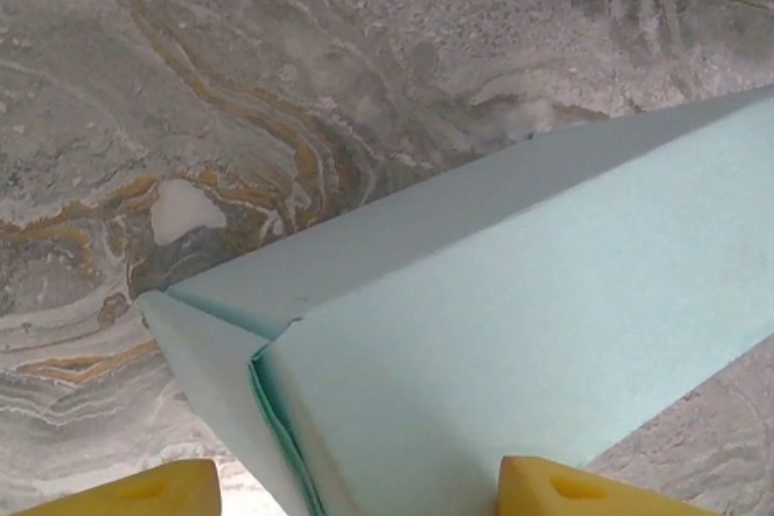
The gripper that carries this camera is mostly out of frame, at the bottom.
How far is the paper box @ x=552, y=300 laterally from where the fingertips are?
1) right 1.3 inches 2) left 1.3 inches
1)
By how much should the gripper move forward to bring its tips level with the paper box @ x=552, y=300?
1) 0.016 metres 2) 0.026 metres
2)
